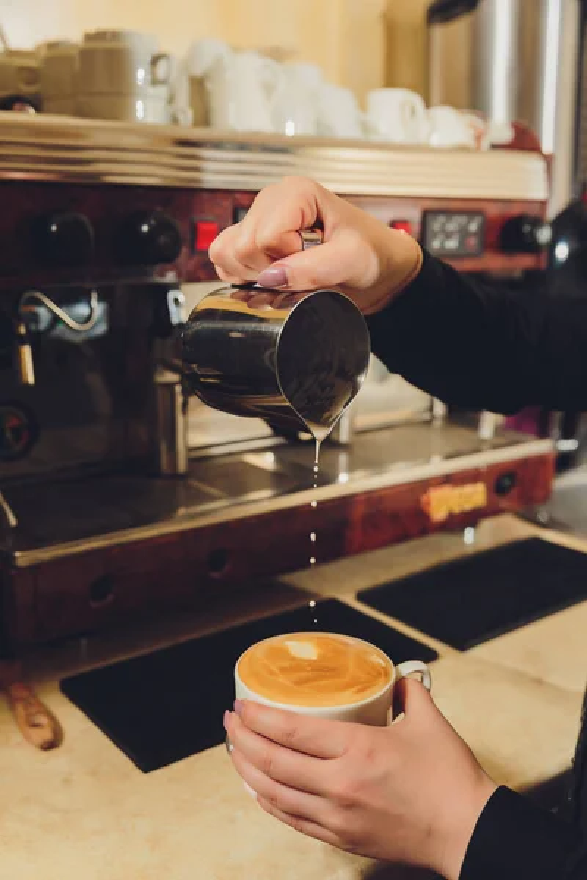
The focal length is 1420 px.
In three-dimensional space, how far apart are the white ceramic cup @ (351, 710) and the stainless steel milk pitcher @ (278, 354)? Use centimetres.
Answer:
Close to 22.4 cm.
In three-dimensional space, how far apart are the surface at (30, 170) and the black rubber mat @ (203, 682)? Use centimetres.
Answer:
Close to 40.7 cm.
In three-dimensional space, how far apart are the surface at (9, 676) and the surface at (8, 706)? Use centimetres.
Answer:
Close to 2.9 cm.
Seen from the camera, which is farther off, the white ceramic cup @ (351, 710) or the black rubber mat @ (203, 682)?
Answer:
Looks like the black rubber mat.
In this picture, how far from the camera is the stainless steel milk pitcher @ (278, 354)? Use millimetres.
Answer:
888 mm, roughly.
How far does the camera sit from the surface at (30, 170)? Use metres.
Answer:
The camera is 1.043 m from the surface at (30, 170).
